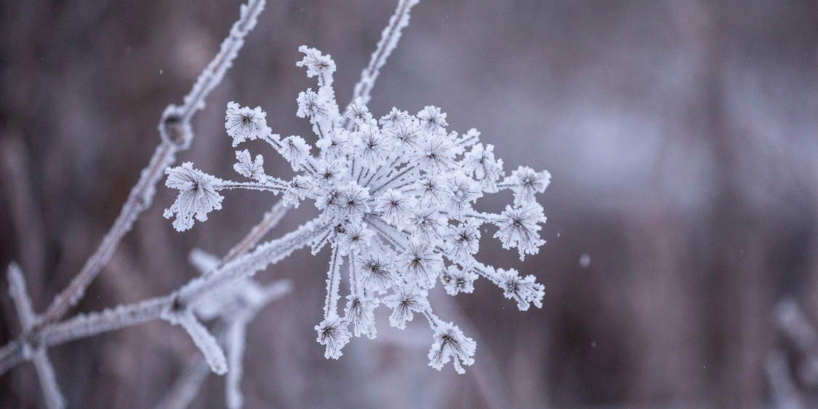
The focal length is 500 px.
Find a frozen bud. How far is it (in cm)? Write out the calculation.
Pixel: (521, 228)
Endpoints: (519, 258), (524, 203)
Span in pixels = √((524 - 519)² + (258 - 203)²) = 55 px
Real span ≈ 1.5 cm
Depth = focal length · real span / span in pixels = 500 · 1.5 / 55 = 13.6 cm
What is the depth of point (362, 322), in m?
0.127
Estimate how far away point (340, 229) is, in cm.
12.9
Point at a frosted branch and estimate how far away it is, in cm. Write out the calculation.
Pixel: (201, 338)
Endpoints: (176, 311), (227, 371)
Span in pixels = √((227 - 176)² + (371 - 311)²) = 79 px
Real span ≈ 2.3 cm
Depth = focal length · real span / span in pixels = 500 · 2.3 / 79 = 14.6 cm
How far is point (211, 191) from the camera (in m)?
0.124
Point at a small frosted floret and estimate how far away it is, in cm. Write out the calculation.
Pixel: (191, 195)
Endpoints: (190, 228), (192, 164)
Span in pixels = √((192 - 190)² + (228 - 164)²) = 64 px
Real span ≈ 1.6 cm
Depth = focal length · real span / span in pixels = 500 · 1.6 / 64 = 12.5 cm
